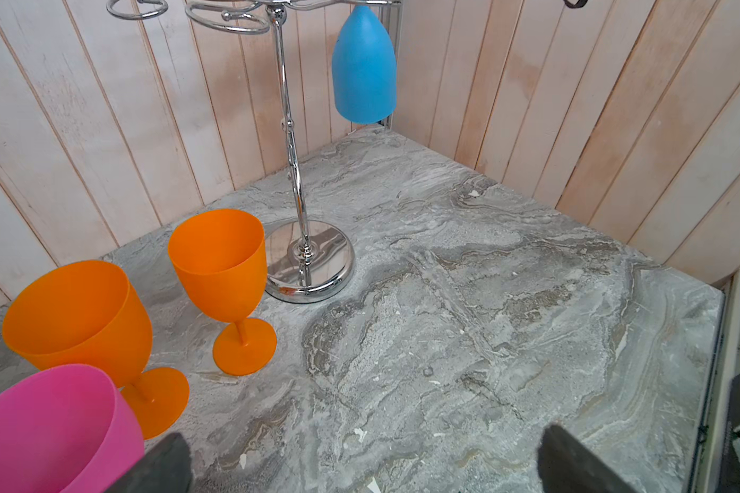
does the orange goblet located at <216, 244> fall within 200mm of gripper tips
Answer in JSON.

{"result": false}

